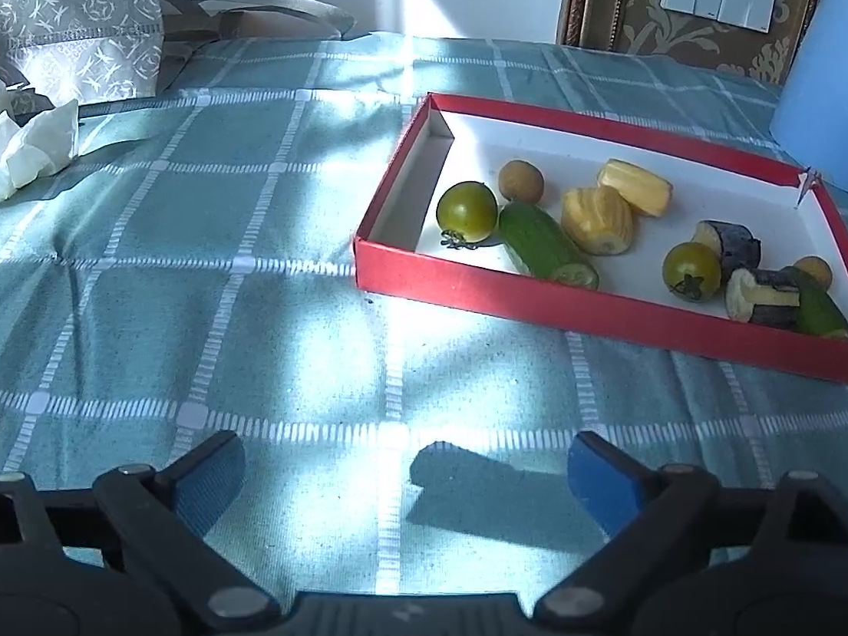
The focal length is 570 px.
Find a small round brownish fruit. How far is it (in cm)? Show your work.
Position in the image: (521, 180)
Opposite edges: (498, 178), (544, 183)
Span in the image = sqrt((544 - 498)^2 + (183 - 178)^2) = 46 px
Actual span: about 3.0 cm
Depth = focal length * actual span / span in the image = 570 * 3.0 / 46 = 37.2 cm
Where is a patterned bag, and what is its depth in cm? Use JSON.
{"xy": [99, 38], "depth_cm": 43.0}
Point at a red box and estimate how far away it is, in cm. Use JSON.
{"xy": [456, 139], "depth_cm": 42.3}
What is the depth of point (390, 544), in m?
0.208
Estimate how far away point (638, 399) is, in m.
0.260
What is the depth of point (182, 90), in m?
0.464
